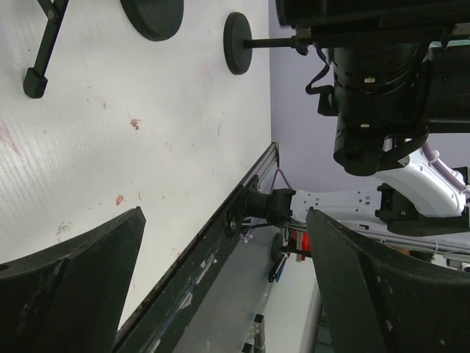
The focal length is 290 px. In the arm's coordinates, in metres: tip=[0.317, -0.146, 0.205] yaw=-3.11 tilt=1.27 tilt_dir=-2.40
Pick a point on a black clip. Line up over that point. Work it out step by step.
Black clip: pixel (34, 82)
Going straight down, the gripper lands at: (2, 186)
Gap right in the image ≈ 0.025 m
Gap up in the image ≈ 0.079 m
Image right, in the arm's axes = (cos(yaw), sin(yaw)) = (cos(-3.11), sin(-3.11)) = (-1.000, -0.032)
Image up, in the arm's axes = (-sin(yaw), cos(yaw)) = (0.032, -1.000)
Move = gap right × image right + gap up × image up = 0.025 × (-1.000, -0.032) + 0.079 × (0.032, -1.000) = (-0.022, -0.080) m
Goal = tip + move = (0.317, -0.146) + (-0.022, -0.080) = (0.295, -0.226) m
Length of the move = √((-0.022)² + (-0.080)²) = 0.083 m
Already lined up (within 0.02 m)? 0.083 ≥ 0.02, so no
